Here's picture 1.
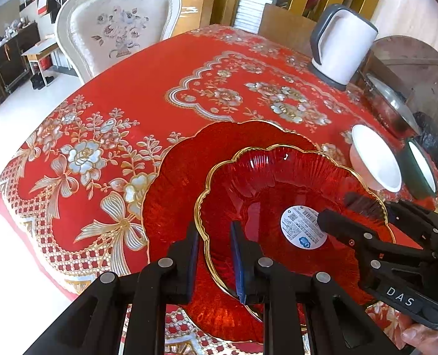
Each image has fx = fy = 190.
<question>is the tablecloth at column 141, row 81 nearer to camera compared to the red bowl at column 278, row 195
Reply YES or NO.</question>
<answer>NO.</answer>
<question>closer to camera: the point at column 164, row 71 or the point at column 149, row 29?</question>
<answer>point at column 164, row 71</answer>
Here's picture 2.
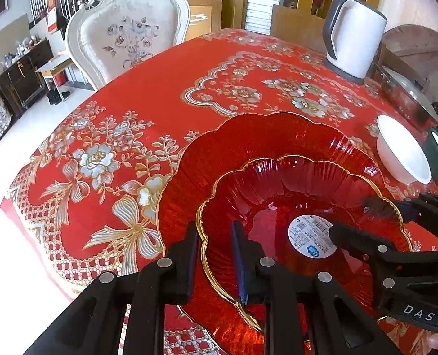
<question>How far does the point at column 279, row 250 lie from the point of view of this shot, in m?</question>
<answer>0.131</answer>
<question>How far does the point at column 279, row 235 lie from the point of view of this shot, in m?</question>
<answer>0.137</answer>
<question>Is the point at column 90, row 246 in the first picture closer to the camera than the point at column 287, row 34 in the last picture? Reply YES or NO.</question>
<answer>YES.</answer>
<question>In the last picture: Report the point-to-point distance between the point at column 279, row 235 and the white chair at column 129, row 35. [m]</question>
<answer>0.769</answer>
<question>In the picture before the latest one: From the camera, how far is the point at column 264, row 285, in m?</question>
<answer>0.067</answer>
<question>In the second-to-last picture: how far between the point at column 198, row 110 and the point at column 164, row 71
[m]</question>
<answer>0.132</answer>
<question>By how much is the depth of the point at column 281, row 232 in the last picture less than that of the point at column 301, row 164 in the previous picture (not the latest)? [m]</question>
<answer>0.025</answer>
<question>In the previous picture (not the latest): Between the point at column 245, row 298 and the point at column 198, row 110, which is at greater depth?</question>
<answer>point at column 198, row 110</answer>
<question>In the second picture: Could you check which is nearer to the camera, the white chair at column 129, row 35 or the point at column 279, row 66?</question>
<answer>point at column 279, row 66</answer>
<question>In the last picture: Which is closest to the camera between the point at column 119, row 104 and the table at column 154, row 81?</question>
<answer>point at column 119, row 104</answer>
